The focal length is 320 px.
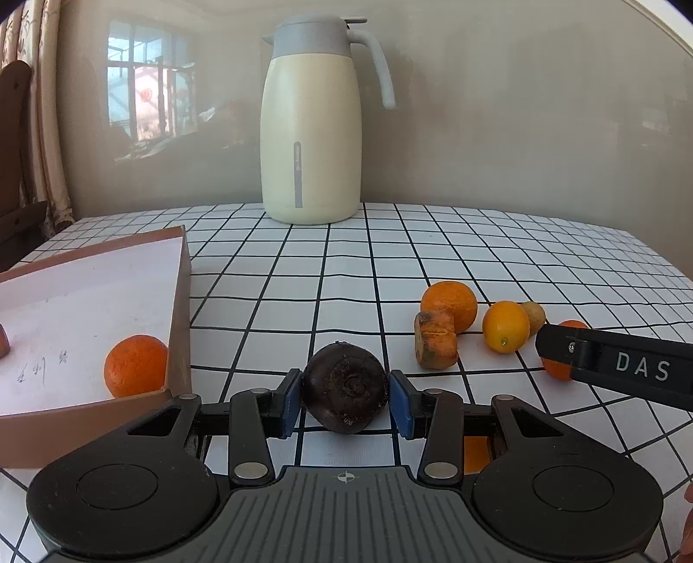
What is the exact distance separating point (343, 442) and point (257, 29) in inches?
21.89

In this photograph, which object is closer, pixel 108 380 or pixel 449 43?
pixel 108 380

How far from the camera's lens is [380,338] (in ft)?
0.710

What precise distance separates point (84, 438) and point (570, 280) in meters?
0.424

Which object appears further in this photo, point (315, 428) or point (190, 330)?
point (190, 330)

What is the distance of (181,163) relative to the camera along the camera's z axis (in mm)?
477

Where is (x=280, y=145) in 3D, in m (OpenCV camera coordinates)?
(-0.078, -0.181, 0.344)

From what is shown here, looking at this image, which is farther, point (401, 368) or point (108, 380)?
point (401, 368)

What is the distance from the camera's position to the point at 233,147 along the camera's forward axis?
46.7cm

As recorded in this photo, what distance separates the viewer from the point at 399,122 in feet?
1.461

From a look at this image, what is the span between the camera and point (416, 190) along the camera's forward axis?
1.645 feet

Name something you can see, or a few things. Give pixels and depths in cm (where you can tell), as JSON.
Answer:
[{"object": "dark purple-brown round fruit", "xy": [344, 392], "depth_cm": 13.5}, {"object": "cream thermos jug", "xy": [311, 130], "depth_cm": 33.3}, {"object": "brown box", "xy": [180, 303]}]

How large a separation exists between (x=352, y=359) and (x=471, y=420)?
0.214 feet

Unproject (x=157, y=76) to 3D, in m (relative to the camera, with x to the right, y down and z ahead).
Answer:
(-0.328, -0.389, 0.390)

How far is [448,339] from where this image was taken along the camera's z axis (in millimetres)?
176

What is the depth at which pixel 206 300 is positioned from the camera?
0.823 ft

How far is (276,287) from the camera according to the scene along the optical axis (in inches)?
10.68

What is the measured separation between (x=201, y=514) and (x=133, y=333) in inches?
8.26
